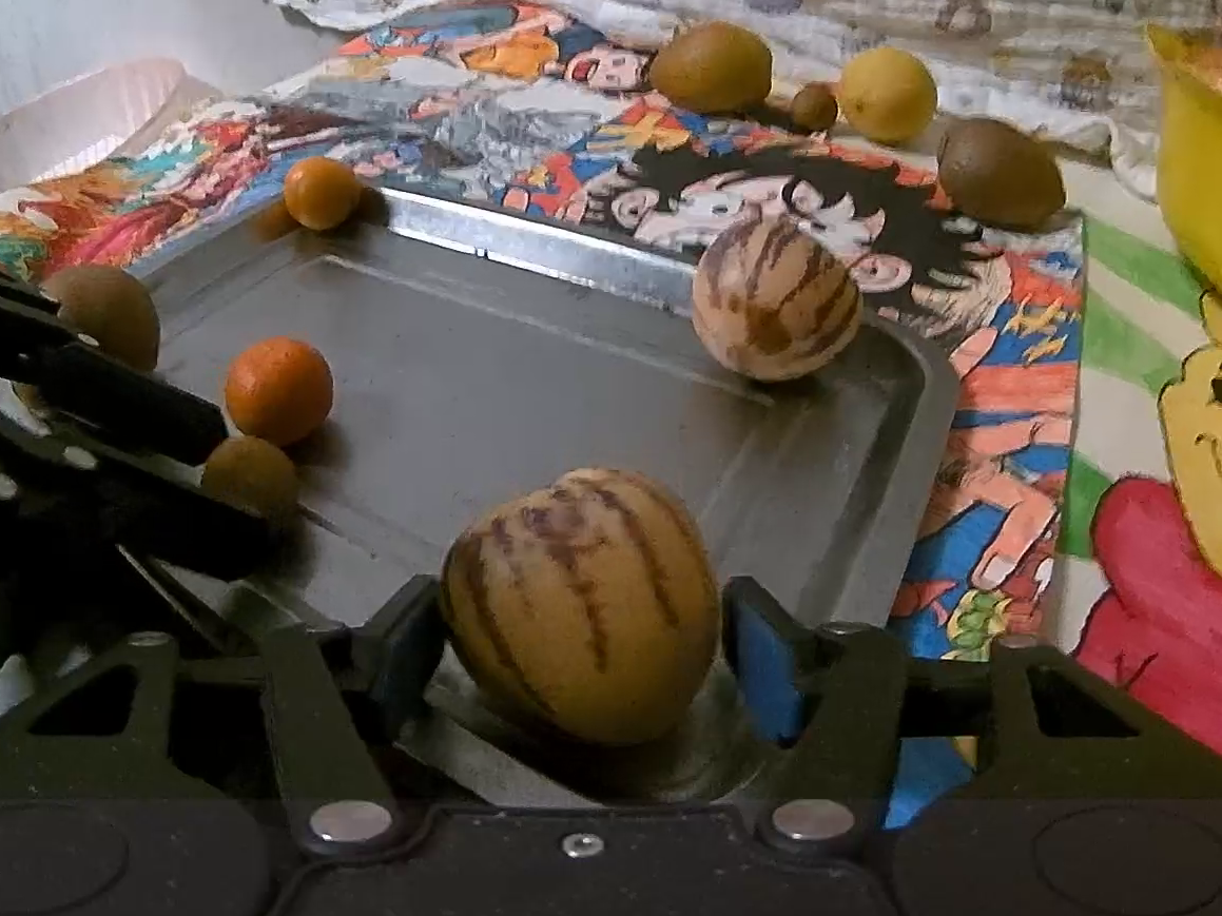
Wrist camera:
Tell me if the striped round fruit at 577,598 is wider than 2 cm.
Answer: yes
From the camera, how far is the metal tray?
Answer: 25.7 cm
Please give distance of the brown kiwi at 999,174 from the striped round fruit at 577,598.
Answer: 31.2 cm
